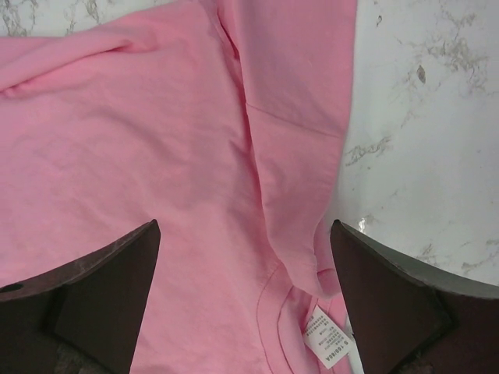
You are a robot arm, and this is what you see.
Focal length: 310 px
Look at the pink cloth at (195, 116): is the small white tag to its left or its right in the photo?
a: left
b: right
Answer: b: right
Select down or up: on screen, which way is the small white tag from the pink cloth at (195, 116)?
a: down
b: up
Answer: a: down
